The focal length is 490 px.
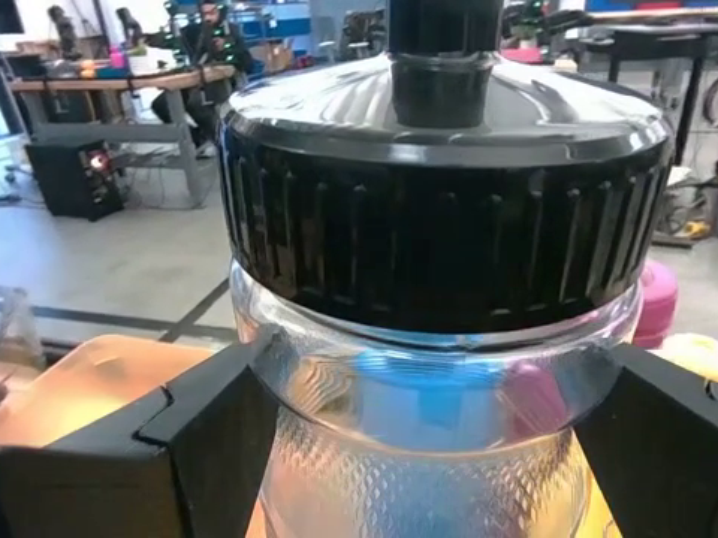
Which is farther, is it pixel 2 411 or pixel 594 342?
pixel 2 411

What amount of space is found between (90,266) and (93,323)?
2.078 ft

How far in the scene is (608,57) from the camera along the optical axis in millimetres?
2742

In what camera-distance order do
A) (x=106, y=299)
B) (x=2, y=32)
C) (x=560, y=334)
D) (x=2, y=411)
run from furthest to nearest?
(x=2, y=32), (x=106, y=299), (x=2, y=411), (x=560, y=334)

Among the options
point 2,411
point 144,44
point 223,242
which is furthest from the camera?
point 144,44

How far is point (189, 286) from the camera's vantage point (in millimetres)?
2371

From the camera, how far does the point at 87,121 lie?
11.793 feet

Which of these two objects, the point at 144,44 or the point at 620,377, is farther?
the point at 144,44

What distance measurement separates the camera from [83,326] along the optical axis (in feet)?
7.01

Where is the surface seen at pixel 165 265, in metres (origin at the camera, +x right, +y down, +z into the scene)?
(-1.008, -0.021, 2.593)

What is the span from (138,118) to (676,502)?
13.087 feet

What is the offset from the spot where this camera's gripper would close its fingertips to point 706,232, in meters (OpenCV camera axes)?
(1.795, -0.209, 2.309)

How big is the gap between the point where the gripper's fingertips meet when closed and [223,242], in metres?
2.80

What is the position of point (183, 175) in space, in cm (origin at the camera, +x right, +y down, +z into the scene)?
(-126.0, -67.4, 356.0)

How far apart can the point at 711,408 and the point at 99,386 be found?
42.0 cm

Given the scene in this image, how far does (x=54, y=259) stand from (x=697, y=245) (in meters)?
3.42

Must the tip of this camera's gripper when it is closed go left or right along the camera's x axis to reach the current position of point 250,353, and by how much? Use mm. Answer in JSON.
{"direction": "left", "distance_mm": 35}

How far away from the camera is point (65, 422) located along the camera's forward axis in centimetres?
36.6

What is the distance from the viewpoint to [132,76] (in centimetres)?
300.6

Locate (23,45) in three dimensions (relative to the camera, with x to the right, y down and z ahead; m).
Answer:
(-2.400, -1.602, 3.570)

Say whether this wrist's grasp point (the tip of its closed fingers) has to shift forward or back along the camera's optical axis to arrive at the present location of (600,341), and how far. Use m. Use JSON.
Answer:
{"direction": "back", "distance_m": 0.042}

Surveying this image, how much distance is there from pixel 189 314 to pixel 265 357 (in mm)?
2203

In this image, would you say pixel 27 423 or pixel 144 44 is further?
pixel 144 44

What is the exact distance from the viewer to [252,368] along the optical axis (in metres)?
0.08

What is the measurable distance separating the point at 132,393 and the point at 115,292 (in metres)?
2.21

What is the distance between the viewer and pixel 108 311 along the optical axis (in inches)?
87.82

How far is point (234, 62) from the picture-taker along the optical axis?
11.458 ft
